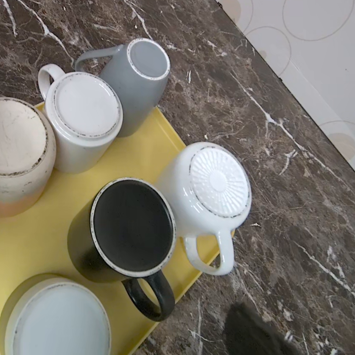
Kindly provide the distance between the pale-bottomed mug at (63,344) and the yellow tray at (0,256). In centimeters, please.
They're about 12.8 cm apart.
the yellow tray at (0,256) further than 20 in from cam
no
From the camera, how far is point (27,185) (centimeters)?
The depth is 21.3 cm.
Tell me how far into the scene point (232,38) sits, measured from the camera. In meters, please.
Around 0.584 m.
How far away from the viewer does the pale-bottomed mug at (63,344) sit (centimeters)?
18.2 cm.
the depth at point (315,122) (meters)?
About 0.660 m.
